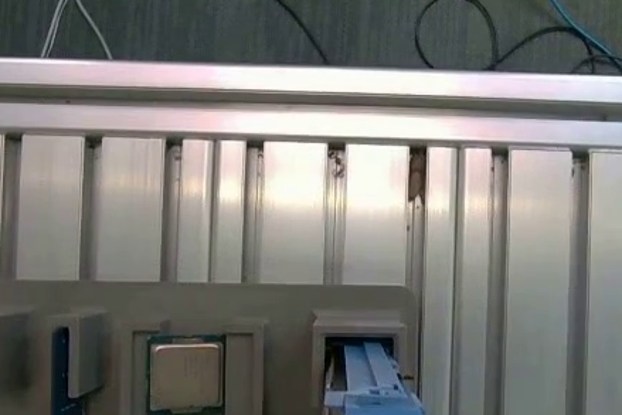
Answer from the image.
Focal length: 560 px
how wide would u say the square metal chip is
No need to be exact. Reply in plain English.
I'd say 33mm.
